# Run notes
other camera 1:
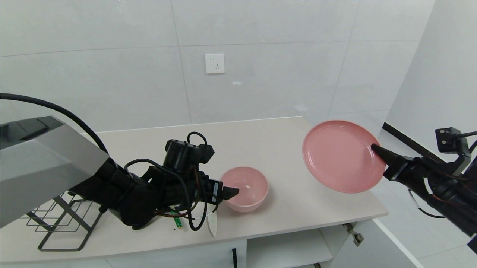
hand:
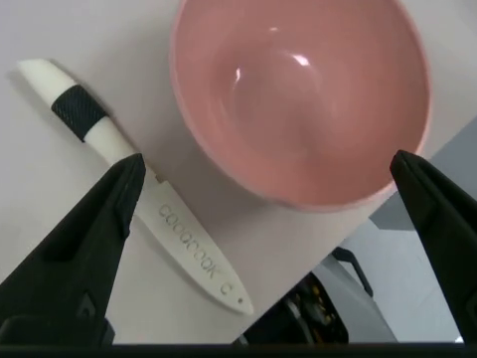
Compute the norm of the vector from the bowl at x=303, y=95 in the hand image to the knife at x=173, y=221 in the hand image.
132 millimeters
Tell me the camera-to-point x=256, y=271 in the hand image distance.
230 millimeters
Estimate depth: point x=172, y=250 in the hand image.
212 millimeters
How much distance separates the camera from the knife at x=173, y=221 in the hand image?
213 millimeters
